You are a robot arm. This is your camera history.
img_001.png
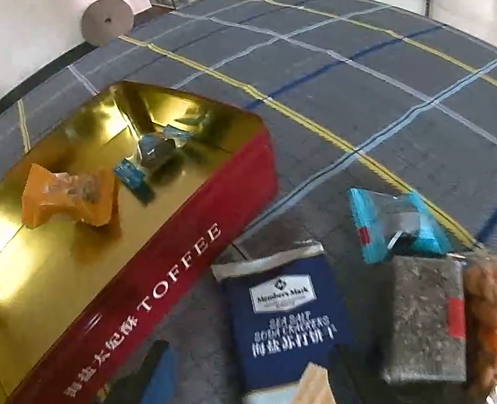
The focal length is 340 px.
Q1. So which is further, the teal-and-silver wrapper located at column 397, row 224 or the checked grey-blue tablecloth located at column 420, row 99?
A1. Farther: the checked grey-blue tablecloth

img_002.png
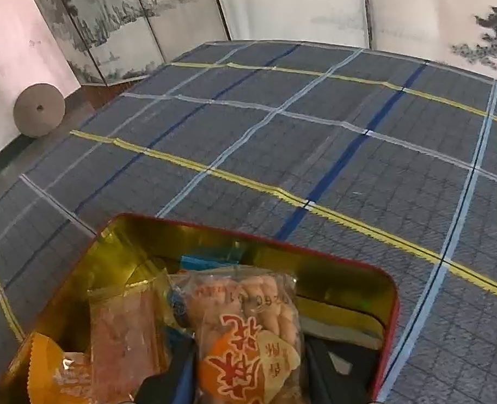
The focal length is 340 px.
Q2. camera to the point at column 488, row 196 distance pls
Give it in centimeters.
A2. About 20.7 centimeters from the camera.

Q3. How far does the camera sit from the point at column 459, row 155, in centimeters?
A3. Estimated at 24.7 centimeters.

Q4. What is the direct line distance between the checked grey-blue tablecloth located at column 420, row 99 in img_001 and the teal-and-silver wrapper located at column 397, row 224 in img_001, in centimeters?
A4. I get 16.7 centimeters.

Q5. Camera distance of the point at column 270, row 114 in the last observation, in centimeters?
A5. The point at column 270, row 114 in the last observation sits about 34.7 centimeters away.

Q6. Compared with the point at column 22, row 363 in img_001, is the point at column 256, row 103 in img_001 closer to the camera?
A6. no

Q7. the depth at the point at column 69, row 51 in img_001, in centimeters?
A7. Maybe 247.2 centimeters.

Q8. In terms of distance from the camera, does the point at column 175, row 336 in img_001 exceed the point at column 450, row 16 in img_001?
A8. no

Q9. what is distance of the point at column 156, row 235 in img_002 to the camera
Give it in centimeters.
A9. I'd say 20.1 centimeters.

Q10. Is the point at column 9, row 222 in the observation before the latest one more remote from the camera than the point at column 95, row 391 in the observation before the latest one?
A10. yes

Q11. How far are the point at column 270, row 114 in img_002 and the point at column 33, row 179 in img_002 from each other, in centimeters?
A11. About 33.1 centimeters, straight-line.

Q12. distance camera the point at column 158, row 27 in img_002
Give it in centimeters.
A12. The camera is 130.7 centimeters from the point at column 158, row 27 in img_002.

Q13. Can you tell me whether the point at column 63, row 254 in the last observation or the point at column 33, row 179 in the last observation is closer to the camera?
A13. It's the point at column 63, row 254 in the last observation.

